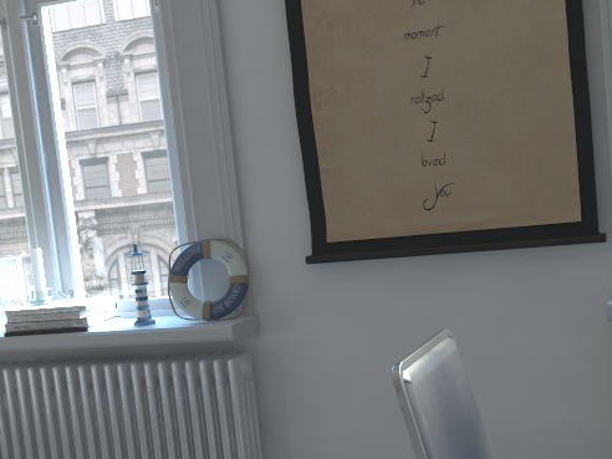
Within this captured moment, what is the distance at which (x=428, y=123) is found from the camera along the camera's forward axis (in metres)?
2.86

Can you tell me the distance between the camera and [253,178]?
10.1ft

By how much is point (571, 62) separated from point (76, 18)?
1496 millimetres

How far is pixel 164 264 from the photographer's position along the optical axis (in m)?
3.33

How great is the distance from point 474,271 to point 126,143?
3.75 feet

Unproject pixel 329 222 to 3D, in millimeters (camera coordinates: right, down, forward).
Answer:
(62, -19, 2989)

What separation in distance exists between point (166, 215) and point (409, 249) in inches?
32.1

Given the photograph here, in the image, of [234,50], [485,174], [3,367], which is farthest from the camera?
[3,367]

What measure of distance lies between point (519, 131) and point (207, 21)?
910 millimetres

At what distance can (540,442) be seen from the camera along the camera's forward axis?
2.86 m

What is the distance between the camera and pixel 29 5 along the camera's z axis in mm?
3389

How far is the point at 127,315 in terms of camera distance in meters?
3.34

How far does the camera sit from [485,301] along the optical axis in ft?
9.46

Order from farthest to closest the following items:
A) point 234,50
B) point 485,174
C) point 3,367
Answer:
point 3,367, point 234,50, point 485,174

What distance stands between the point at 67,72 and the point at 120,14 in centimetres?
25

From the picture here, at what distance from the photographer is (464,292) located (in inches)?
114

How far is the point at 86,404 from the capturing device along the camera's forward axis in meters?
3.16

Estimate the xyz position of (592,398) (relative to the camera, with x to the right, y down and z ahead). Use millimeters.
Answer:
(735, 433, 2809)

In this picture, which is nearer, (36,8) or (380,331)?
(380,331)

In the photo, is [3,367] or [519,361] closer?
[519,361]

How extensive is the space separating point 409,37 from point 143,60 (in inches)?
34.1

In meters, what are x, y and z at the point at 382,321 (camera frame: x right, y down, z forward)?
(0.21, 0.25, 2.98)
